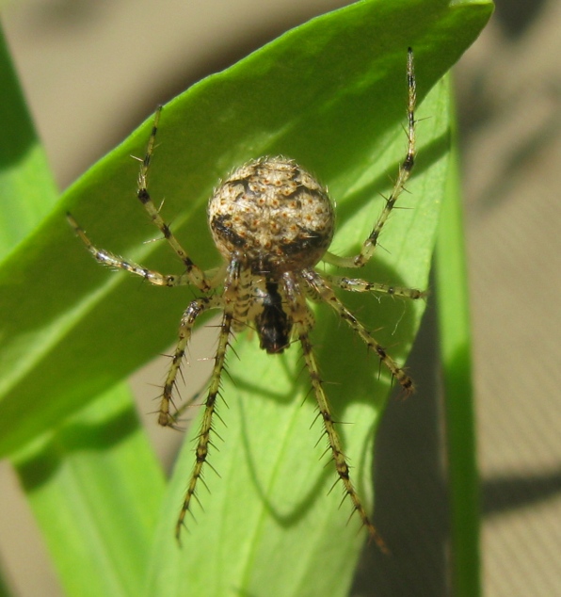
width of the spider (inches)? 0.3
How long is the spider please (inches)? 0.5
